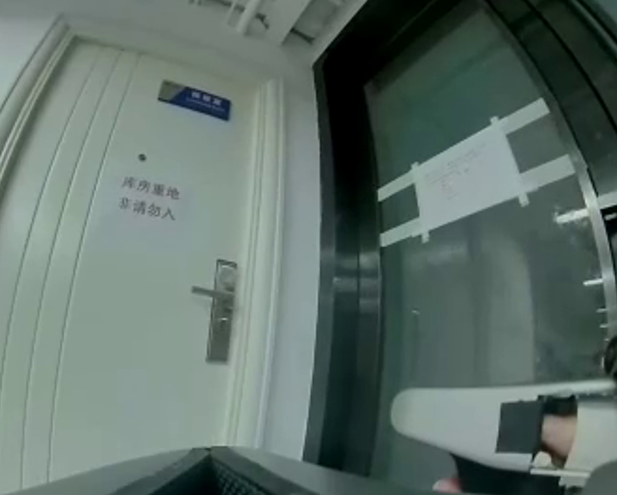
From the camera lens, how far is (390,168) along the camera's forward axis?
1150 mm

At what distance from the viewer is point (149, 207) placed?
817mm

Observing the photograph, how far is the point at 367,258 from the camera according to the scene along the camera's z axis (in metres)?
1.096

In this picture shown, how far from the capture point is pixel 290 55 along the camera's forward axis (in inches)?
57.81

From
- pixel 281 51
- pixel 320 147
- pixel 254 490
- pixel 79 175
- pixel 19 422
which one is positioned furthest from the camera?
pixel 281 51

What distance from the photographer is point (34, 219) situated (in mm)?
589

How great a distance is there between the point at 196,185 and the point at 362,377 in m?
0.872

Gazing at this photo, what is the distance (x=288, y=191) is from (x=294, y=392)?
0.740 metres

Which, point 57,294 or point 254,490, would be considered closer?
point 254,490

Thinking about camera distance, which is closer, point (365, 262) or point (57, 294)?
point (57, 294)

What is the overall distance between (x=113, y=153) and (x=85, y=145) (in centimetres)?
10.1

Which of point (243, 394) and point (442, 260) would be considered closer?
point (243, 394)

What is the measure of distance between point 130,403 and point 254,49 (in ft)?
5.321

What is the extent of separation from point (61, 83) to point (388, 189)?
1277 millimetres

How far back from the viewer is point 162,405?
2.157 feet

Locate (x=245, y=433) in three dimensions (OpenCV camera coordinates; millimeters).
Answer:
(-163, 571, 742)

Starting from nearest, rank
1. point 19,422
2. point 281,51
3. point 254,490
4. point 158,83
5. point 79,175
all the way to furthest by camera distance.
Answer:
point 254,490, point 19,422, point 79,175, point 158,83, point 281,51

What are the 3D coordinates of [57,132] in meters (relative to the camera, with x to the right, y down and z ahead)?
(-0.783, -0.442, 0.700)

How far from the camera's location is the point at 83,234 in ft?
2.193

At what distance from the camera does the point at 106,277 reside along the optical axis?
674 mm

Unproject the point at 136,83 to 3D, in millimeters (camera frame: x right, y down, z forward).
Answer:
(-604, -677, 930)

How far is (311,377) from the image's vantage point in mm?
950

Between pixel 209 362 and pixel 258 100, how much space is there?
1107 mm
